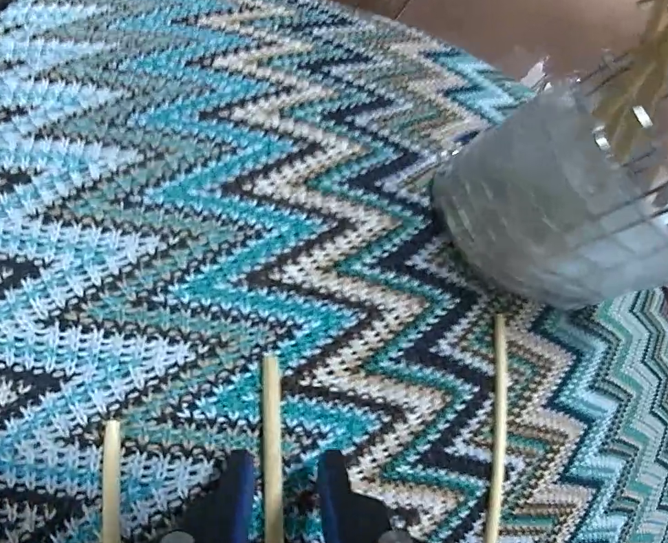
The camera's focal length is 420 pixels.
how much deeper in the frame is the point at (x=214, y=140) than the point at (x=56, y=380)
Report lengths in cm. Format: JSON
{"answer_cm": 6.0}
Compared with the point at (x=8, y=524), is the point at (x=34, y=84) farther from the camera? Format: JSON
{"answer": true}
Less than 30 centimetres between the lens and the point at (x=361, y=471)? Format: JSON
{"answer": true}
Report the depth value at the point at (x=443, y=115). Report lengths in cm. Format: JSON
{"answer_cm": 24.8}
